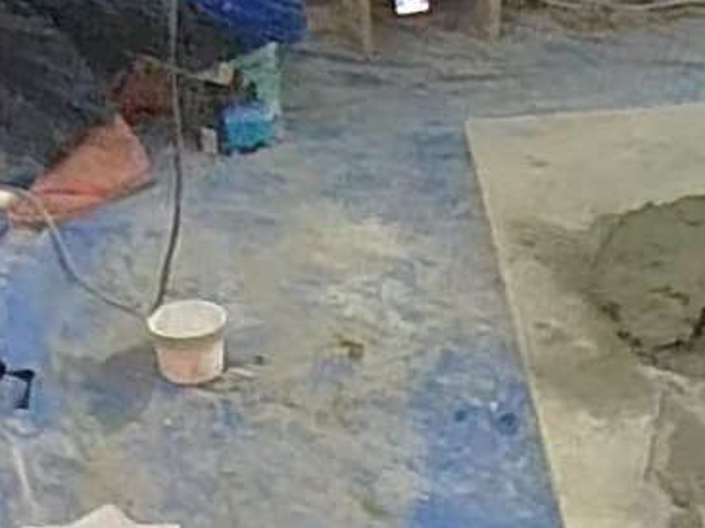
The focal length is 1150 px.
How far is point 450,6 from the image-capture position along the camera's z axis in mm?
2509

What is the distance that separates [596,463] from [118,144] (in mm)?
1033

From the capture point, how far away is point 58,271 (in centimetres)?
164.7

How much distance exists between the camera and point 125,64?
1863 millimetres

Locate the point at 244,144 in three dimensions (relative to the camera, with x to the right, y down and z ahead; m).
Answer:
(-0.182, -0.198, 1.985)

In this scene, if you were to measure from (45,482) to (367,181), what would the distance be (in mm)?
836

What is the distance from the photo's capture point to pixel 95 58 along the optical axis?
6.056ft

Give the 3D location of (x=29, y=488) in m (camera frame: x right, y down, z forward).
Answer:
(-0.346, 0.241, 1.210)

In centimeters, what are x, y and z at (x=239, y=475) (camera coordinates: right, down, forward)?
(-12.8, 23.8, 127.2)

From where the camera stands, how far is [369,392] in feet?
4.579

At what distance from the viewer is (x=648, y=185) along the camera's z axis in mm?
1704

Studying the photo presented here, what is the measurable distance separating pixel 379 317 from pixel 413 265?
0.129m

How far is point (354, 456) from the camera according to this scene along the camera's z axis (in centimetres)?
129.0

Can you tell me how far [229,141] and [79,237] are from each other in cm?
34.3

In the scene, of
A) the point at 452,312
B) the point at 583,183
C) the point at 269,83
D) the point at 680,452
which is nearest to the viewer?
the point at 680,452

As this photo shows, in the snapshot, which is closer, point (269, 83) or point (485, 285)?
point (485, 285)

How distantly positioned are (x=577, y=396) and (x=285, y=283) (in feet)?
1.623

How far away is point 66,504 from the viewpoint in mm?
1211

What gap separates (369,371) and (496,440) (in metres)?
0.211

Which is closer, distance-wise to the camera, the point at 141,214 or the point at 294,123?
the point at 141,214

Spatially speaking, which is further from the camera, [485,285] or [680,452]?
[485,285]

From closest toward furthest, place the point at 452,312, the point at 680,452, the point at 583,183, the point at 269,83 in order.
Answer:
1. the point at 680,452
2. the point at 452,312
3. the point at 583,183
4. the point at 269,83

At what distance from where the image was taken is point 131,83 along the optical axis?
187.4 centimetres
